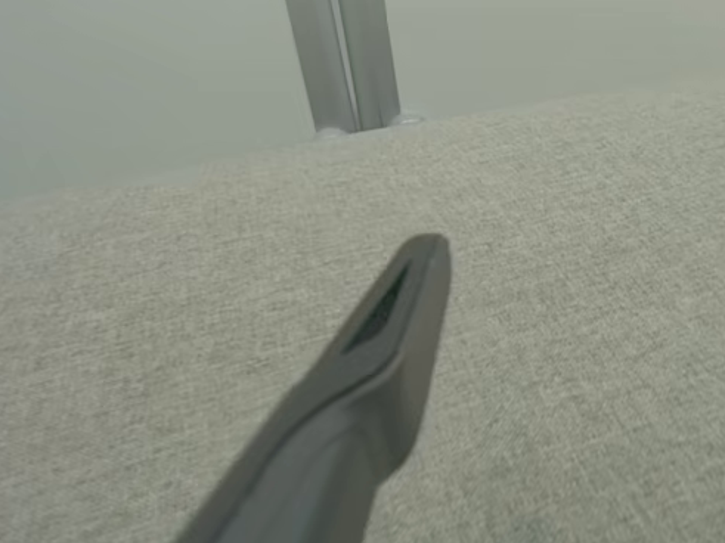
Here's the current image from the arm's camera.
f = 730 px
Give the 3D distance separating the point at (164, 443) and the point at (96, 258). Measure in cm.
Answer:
approx. 9.4 cm
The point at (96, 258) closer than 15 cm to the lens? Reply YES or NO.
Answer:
NO
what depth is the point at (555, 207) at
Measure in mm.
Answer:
approx. 228 mm
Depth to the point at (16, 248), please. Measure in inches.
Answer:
approx. 10.6 in
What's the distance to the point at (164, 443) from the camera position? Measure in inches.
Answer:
approx. 6.9 in
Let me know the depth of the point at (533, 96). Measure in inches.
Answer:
approx. 26.2 in
